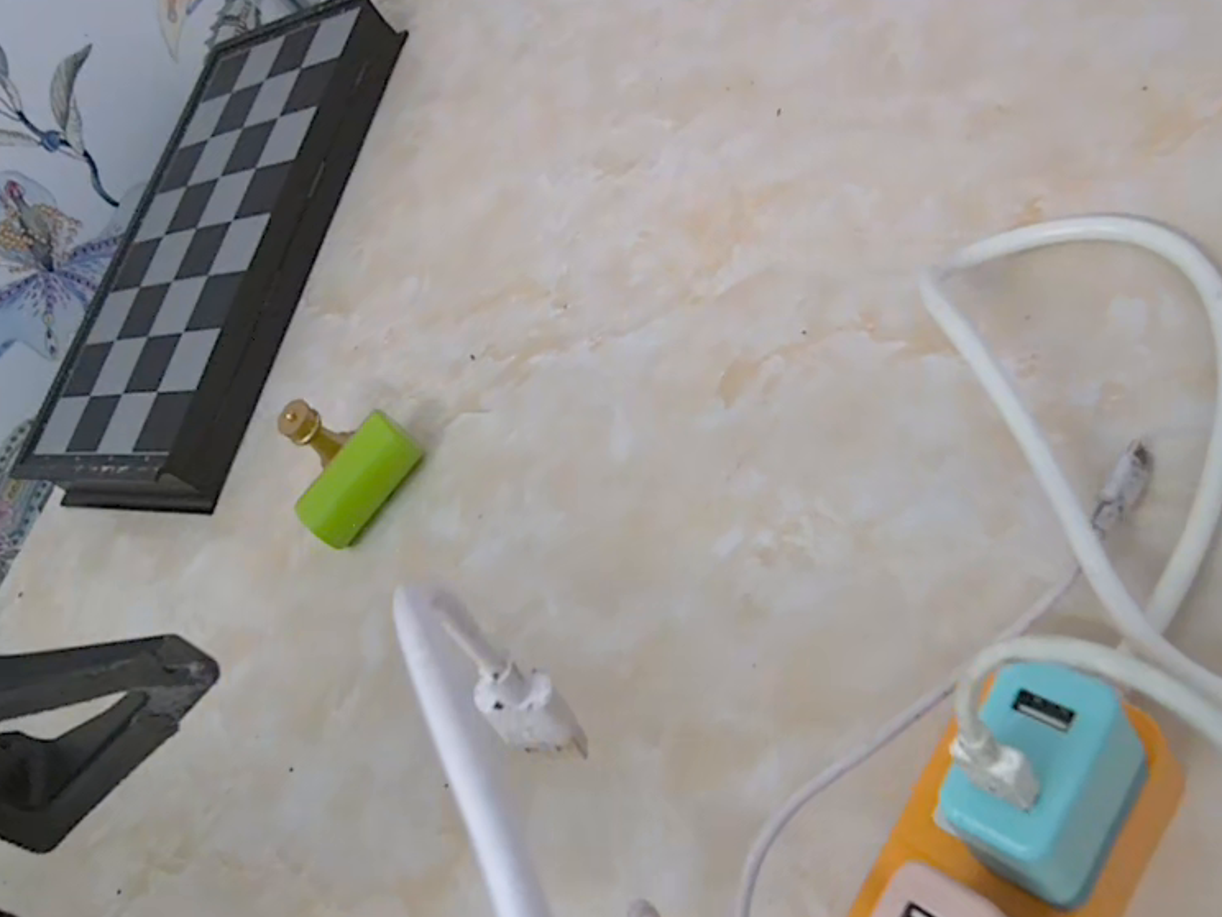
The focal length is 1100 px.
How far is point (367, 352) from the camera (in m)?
0.570
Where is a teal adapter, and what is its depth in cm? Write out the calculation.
Location: (1053, 714)
Edge pixels: (999, 875), (1092, 679)
Span in pixels = sqrt((1092 - 999)^2 + (875 - 679)^2) = 217 px
True span: about 4.4 cm
Depth = focal length * true span / span in pixels = 1100 * 4.4 / 217 = 22.3 cm
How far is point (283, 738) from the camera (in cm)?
48.3
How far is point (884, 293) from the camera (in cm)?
40.3
